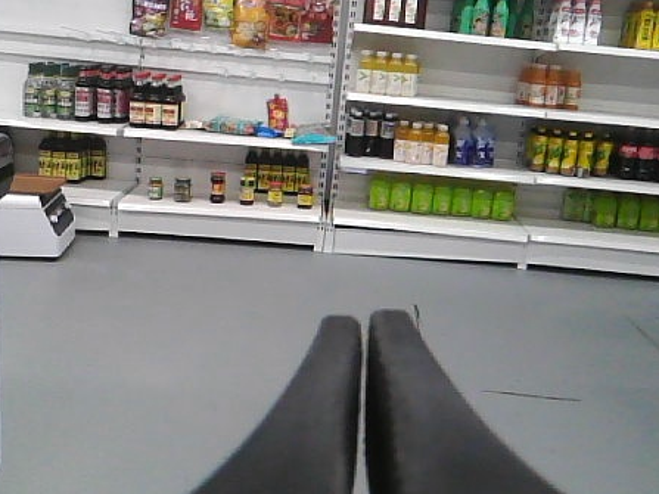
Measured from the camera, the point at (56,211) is 112.9 in away.
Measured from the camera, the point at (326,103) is 132.9 in away.
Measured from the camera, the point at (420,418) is 3.5 in away.
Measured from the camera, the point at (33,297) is 98.0 in away.
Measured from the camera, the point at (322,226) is 123.9 in away.
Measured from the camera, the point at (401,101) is 119.7 in away.
